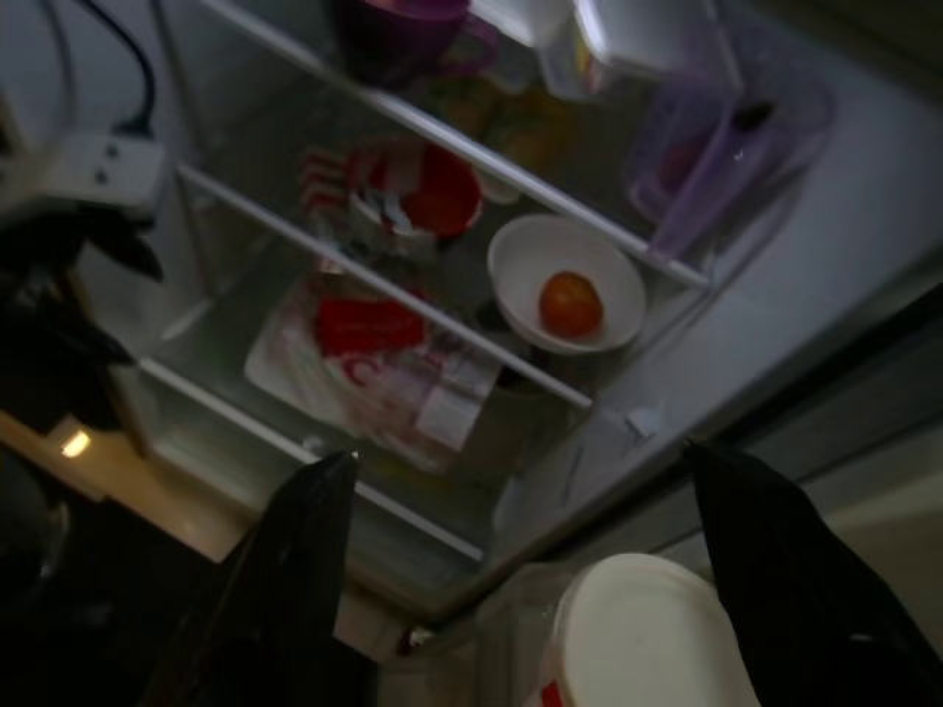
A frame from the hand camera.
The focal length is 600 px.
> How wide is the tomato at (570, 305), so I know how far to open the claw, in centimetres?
Roughly 6.0 centimetres.
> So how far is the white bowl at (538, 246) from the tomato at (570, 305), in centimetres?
Roughly 8.5 centimetres.
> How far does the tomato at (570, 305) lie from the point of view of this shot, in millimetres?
Roughly 571 millimetres.
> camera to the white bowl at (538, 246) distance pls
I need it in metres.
Roughly 0.620 metres.
